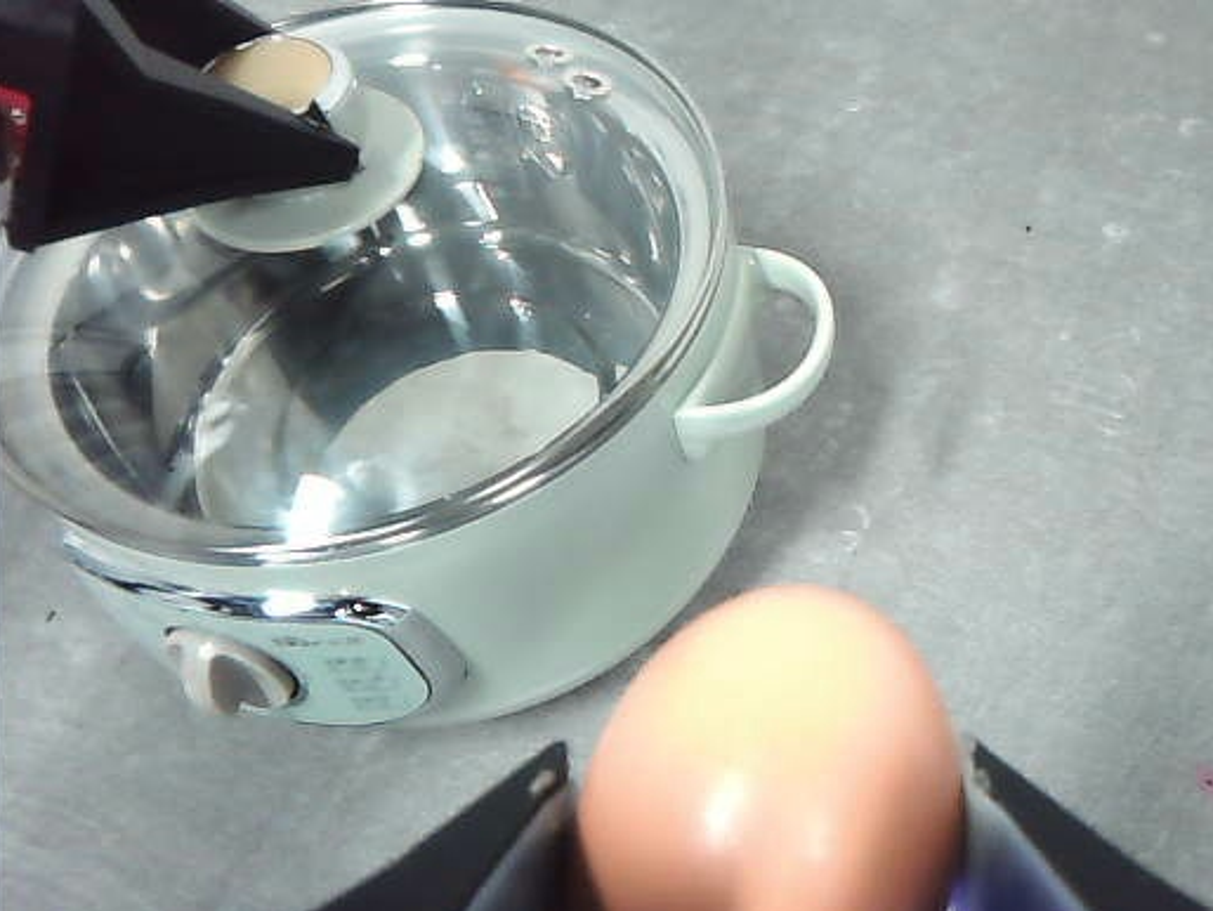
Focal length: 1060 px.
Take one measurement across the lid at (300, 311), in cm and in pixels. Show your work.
Physical size ~ 23.7 cm
Edges: (6, 459), (694, 115)
Size in the image = sqrt((694 - 6)**2 + (459 - 115)**2) = 769 px
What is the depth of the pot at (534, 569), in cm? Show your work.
Physical size ~ 24.1 cm
Edges: (129, 626), (705, 123)
Size in the image = sqrt((705 - 129)**2 + (626 - 123)**2) = 765 px
Distance = focal length * physical size / size in the image = 1060 * 24.1 / 765 = 33.4 cm
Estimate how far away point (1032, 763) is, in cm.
38.2
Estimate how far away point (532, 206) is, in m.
0.42
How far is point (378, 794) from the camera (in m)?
0.39
